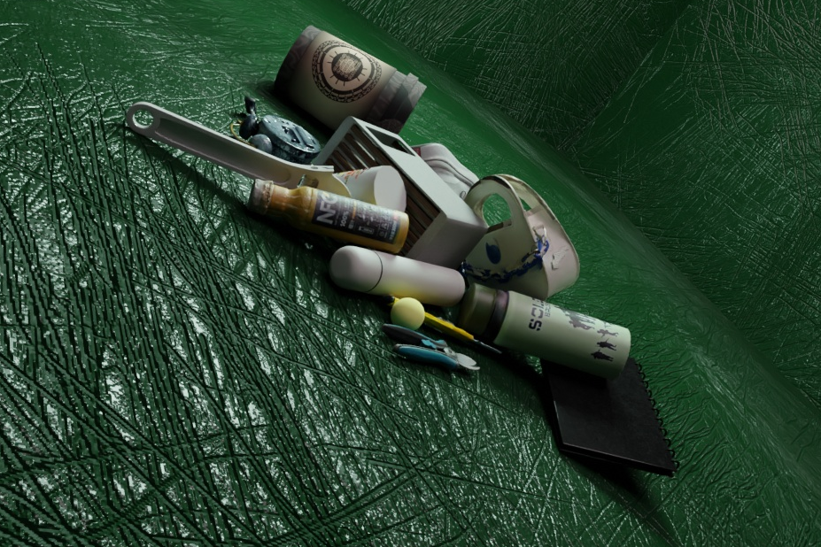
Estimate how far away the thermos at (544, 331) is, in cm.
111.1
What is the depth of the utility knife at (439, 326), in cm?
103.2
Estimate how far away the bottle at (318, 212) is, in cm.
97.4
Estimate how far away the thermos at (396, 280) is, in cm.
101.8
